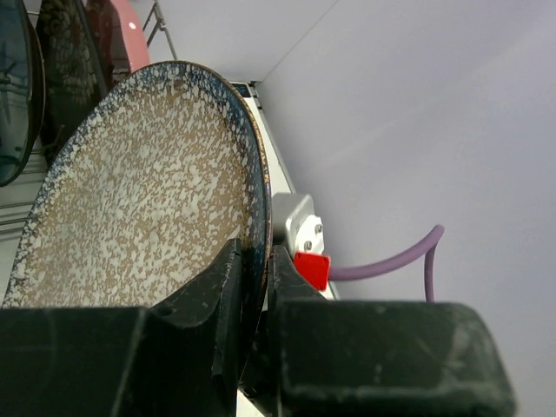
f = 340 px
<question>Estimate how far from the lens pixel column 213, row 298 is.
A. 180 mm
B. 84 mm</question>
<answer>B. 84 mm</answer>
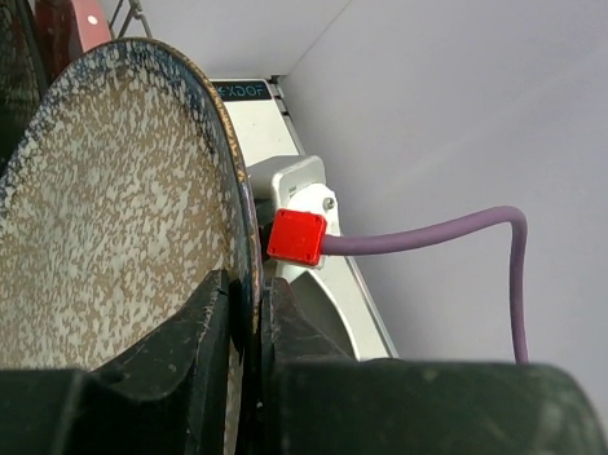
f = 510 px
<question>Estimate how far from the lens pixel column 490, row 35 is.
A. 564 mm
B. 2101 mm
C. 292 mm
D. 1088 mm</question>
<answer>A. 564 mm</answer>
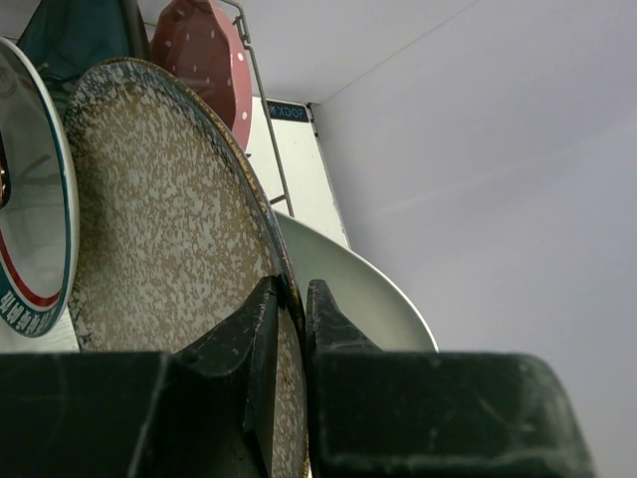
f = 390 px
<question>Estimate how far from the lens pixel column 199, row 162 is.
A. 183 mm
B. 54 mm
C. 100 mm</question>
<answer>A. 183 mm</answer>
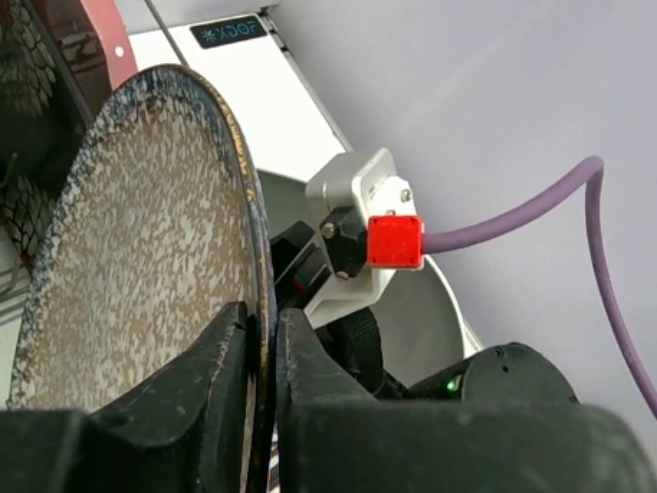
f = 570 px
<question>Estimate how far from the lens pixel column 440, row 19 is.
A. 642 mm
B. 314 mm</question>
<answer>A. 642 mm</answer>
